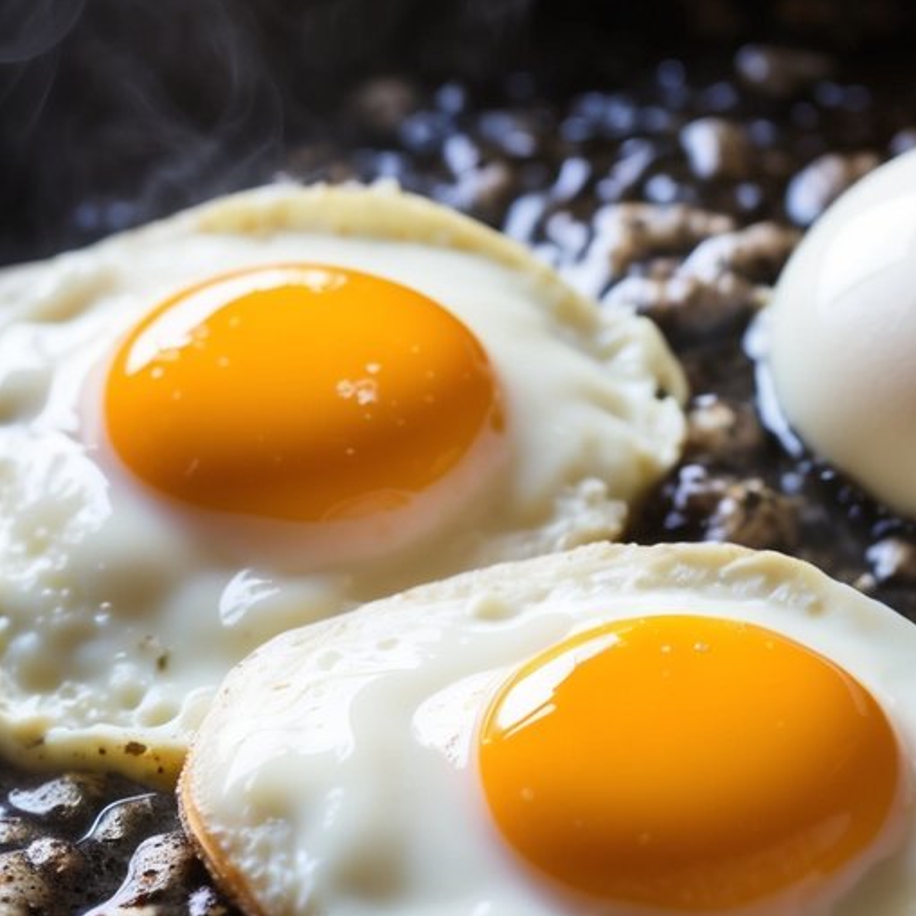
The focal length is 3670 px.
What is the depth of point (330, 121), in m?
0.502
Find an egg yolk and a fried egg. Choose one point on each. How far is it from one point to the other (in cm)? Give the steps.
Egg yolk: at (686, 765), depth ≈ 36.4 cm
Fried egg: at (627, 819), depth ≈ 36.0 cm
Gap across the image ≈ 0.8 cm
Depth gap = 36.4 − 36.0 = 0.4 cm
Distance = √(gap across the image² + depth gap²) = √(0.8² + 0.4²) = 0.9 cm
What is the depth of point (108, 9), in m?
0.504
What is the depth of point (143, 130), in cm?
49.7
